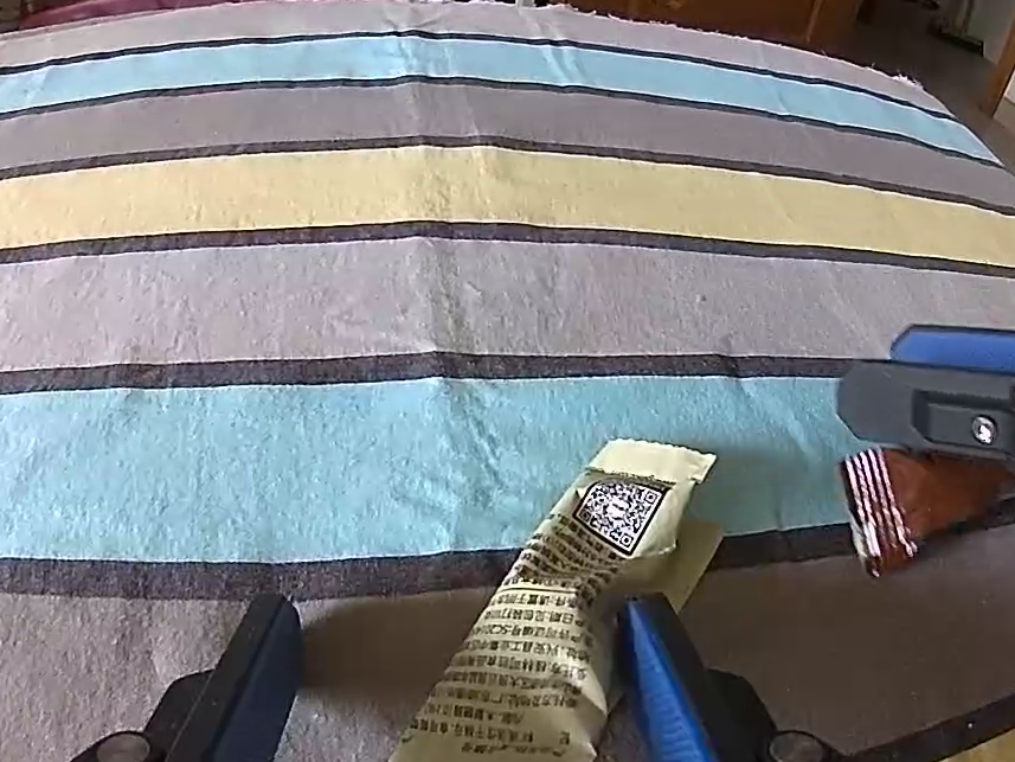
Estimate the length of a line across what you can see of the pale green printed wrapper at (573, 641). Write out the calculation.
Actual span ~ 2.3 cm
Edge pixels: (495, 590), (616, 669)
Span in pixels = sqrt((616 - 495)**2 + (669 - 590)**2) = 145 px
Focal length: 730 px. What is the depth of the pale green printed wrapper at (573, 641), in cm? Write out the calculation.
Distance from the camera = focal length * actual span / span in pixels = 730 * 2.3 / 145 = 11.6 cm
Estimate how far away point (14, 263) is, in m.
0.18
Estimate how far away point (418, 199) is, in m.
0.21
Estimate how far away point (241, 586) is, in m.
0.13
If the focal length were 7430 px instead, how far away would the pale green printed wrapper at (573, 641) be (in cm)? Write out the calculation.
Distance from the camera = focal length * actual span / span in pixels = 7430 * 2.3 / 145 = 117.9 cm
